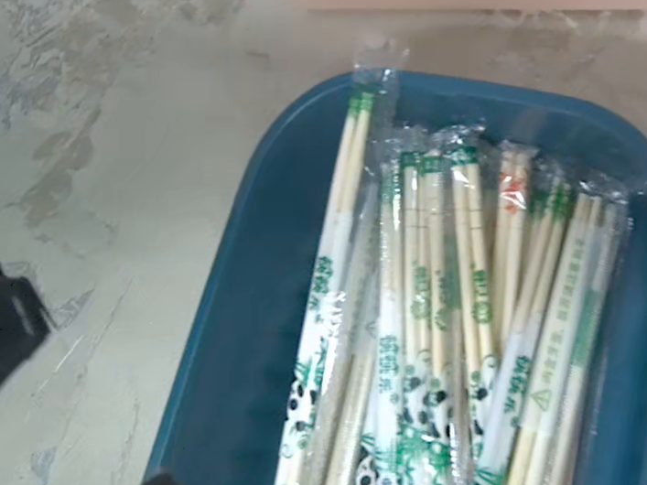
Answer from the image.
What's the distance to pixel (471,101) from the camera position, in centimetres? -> 21 cm.
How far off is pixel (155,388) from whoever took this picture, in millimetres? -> 350 mm.
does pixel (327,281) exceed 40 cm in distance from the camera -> No.
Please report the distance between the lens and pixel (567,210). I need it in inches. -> 9 in.
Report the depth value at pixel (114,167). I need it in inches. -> 15 in.
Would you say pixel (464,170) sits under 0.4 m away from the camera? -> Yes.
